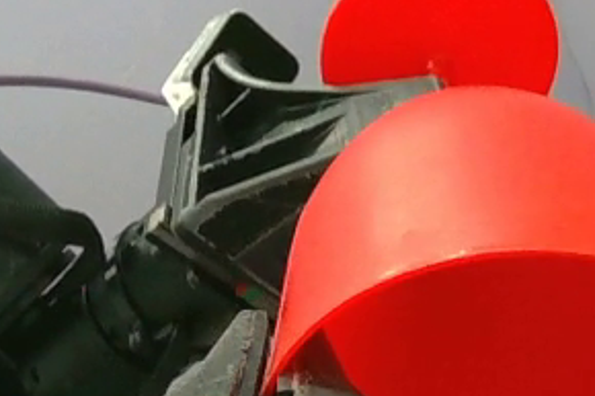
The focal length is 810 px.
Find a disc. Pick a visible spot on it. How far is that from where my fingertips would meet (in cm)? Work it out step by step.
Where the fingertips would meet: at (293, 323), depth: about 14.9 cm
Disc: at (456, 13), depth: about 24.7 cm
Ahead = object depth - fingertip depth = 24.7 - 14.9 = 9.8 cm
Right of the fingertips: about 4.8 cm
Down from the fingertips: about -8.4 cm
Straight-line distance = sqrt(ahead^2 + right^2 + down^2) = sqrt(9.8^2 + 4.8^2 + (-8.4)^2) = 13.8 cm
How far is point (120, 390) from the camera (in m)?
0.317
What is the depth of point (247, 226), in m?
0.239
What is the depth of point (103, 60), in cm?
71.7
